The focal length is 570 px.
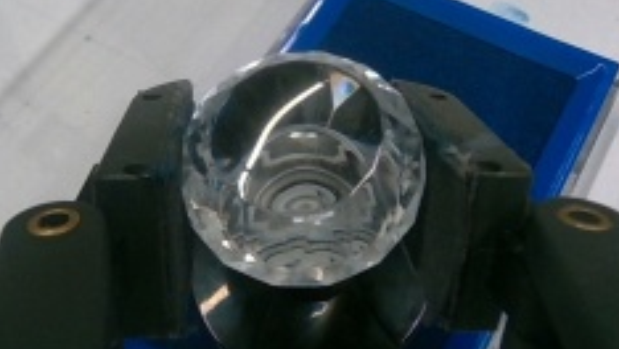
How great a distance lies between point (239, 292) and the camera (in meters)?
0.104

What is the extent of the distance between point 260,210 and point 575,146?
0.094 meters

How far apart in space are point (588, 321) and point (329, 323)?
0.051m

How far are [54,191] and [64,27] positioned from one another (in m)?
0.061

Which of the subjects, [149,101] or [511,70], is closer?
[149,101]

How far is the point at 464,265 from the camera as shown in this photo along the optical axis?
88 millimetres

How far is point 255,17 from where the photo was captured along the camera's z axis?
0.615 ft

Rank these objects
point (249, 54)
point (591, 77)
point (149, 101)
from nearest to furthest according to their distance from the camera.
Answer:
point (149, 101) → point (591, 77) → point (249, 54)

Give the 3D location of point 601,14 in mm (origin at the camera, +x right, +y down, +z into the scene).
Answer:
(90, -50, 186)

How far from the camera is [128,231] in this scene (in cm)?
8.1

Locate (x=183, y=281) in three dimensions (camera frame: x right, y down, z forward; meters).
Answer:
(-0.020, 0.017, 0.090)

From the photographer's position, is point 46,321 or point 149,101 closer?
point 46,321

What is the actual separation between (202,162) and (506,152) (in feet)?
0.157

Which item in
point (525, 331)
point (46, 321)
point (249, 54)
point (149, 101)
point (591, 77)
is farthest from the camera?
point (249, 54)

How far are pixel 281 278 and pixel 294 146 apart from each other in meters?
0.023

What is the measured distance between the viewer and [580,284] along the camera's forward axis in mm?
68

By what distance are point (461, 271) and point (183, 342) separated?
0.069 metres

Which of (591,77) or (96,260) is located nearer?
(96,260)

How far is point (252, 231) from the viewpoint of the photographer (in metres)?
0.091

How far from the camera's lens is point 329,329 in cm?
10.6

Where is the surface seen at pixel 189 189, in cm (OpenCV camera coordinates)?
(-2.0, 0.2, 9.1)

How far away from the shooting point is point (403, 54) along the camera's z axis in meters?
0.162

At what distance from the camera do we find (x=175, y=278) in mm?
86
